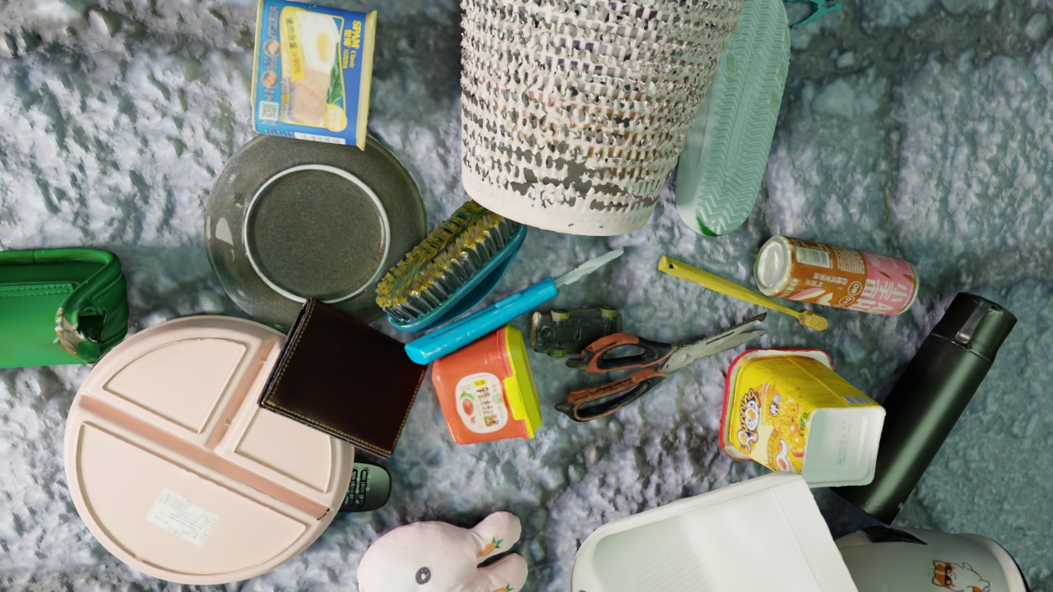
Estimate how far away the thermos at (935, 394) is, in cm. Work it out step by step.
Edge pixels: (989, 300), (857, 507)
Real size across the line of sight ~ 24.9 cm
Size in the image = sqrt((989 - 857)**2 + (507 - 300)**2) = 246 px
Focal length ~ 750 px
Distance from the camera = focal length * real size / size in the image = 750 * 24.9 / 246 = 75.9 cm
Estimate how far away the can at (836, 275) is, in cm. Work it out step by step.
Edge pixels: (755, 262), (917, 292)
Real size across the line of sight ~ 15.7 cm
Size in the image = sqrt((917 - 755)**2 + (292 - 262)**2) = 165 px
Distance from the camera = focal length * real size / size in the image = 750 * 15.7 / 165 = 71.4 cm
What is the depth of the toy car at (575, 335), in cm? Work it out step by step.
Edge pixels: (529, 334), (621, 329)
Real size across the line of sight ~ 8.3 cm
Size in the image = sqrt((621 - 529)**2 + (334 - 329)**2) = 92 px
Distance from the camera = focal length * real size / size in the image = 750 * 8.3 / 92 = 67.7 cm
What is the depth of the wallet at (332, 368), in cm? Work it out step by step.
Edge pixels: (281, 350), (412, 405)
Real size across the line of sight ~ 11.7 cm
Size in the image = sqrt((412 - 281)**2 + (405 - 350)**2) = 142 px
Distance from the camera = focal length * real size / size in the image = 750 * 11.7 / 142 = 61.8 cm
